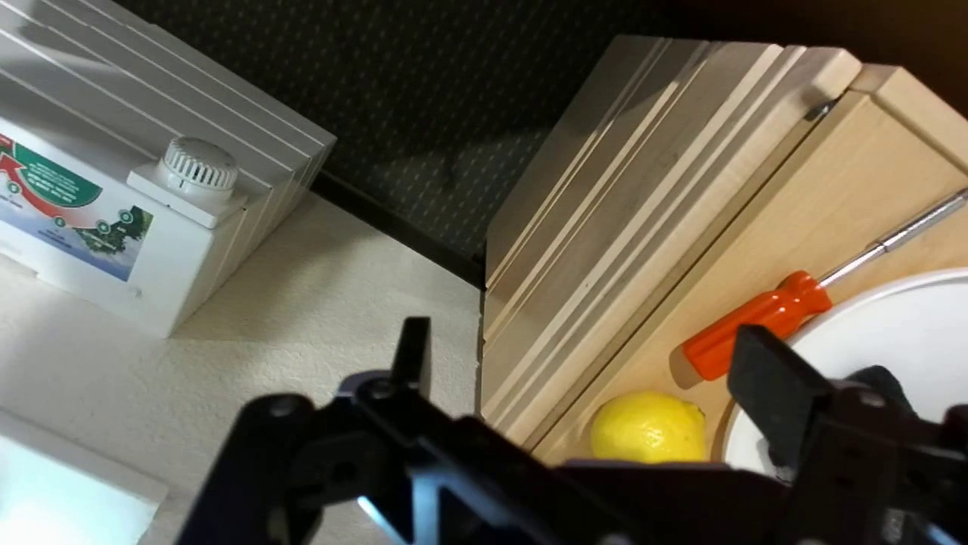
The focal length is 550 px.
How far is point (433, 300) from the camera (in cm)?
92.7
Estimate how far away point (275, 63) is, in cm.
101.5
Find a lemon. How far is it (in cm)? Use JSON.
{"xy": [646, 425], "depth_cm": 34.4}
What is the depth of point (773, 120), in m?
0.340
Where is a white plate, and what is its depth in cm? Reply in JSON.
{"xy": [895, 328], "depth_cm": 36.1}
